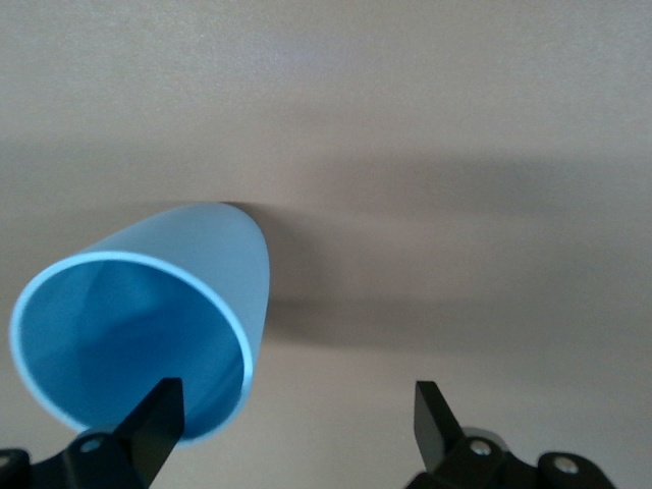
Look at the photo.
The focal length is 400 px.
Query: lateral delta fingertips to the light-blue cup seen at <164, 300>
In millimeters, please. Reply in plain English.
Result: In the left-right direction, the light-blue cup seen at <164, 300> is displaced from the claw by 75 millimeters left.
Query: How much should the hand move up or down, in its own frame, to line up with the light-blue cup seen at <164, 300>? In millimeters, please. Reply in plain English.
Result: The TCP, moving up or down in the gripper frame to center on the light-blue cup seen at <164, 300>, needs to go 26 millimeters up.
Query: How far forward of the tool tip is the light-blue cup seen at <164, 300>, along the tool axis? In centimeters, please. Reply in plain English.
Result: The forward distance from the fingertips along the gripper's pointing direction to the light-blue cup seen at <164, 300> is 4.8 centimeters.
